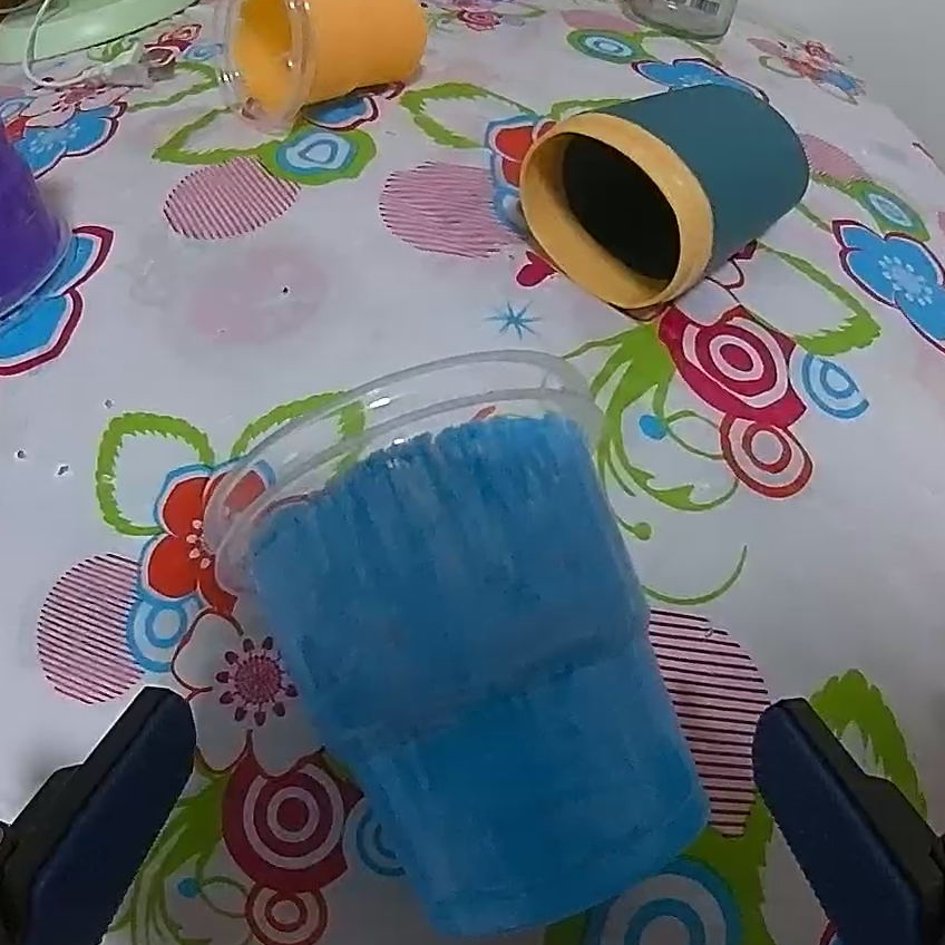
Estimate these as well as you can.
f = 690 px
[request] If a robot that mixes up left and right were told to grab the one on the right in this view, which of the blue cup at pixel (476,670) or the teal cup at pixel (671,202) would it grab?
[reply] the blue cup
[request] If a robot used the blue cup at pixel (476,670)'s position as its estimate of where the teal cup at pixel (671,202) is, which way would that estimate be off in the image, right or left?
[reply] left
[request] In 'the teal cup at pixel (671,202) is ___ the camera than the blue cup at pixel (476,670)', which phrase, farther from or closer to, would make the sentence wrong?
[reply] closer to
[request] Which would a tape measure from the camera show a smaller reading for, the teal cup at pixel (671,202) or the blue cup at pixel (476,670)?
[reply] the blue cup
